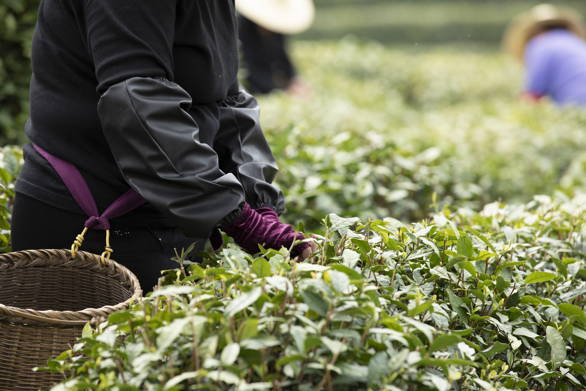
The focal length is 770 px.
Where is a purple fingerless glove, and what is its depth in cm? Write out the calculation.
Location: (263, 232)
Edges: (229, 224), (310, 244)
Size in the image = sqrt((310 - 229)^2 + (244 - 224)^2) = 83 px
Actual size ≈ 16.1 cm
Distance from the camera = focal length * actual size / size in the image = 770 * 16.1 / 83 = 149.4 cm
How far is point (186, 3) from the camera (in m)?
1.456
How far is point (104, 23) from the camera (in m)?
1.371
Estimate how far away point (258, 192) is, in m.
1.625
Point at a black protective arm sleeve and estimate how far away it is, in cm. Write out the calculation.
Location: (168, 155)
Edges: (115, 84), (222, 227)
Size in the image = sqrt((222 - 115)^2 + (227 - 84)^2) = 179 px
Actual size ≈ 32.2 cm
Distance from the camera = focal length * actual size / size in the image = 770 * 32.2 / 179 = 138.5 cm
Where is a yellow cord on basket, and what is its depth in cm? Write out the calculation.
Location: (107, 248)
Edges: (104, 264), (109, 230)
Size in the image = sqrt((109 - 104)^2 + (264 - 230)^2) = 34 px
Actual size ≈ 6.8 cm
Distance from the camera = focal length * actual size / size in the image = 770 * 6.8 / 34 = 154.0 cm
